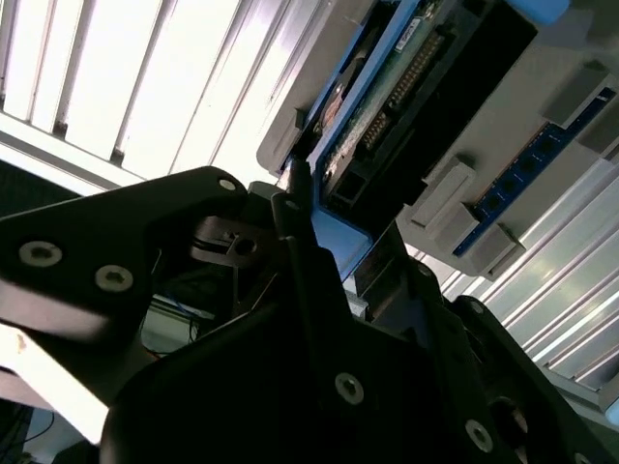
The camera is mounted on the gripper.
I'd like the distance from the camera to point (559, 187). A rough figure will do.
Point (559, 187) sits 27 centimetres from the camera.

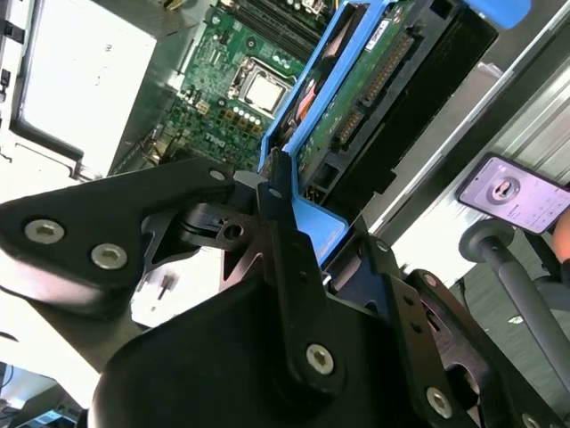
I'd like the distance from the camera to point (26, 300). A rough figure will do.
Point (26, 300) sits 6 centimetres from the camera.

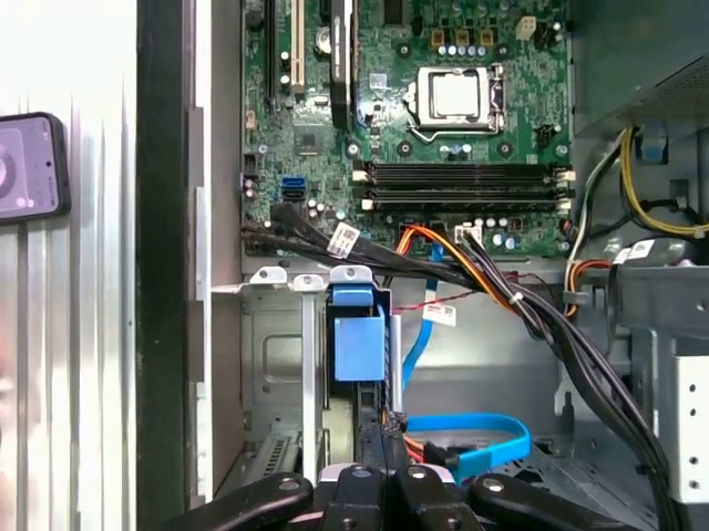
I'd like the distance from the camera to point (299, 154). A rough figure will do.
Point (299, 154) sits 32 centimetres from the camera.

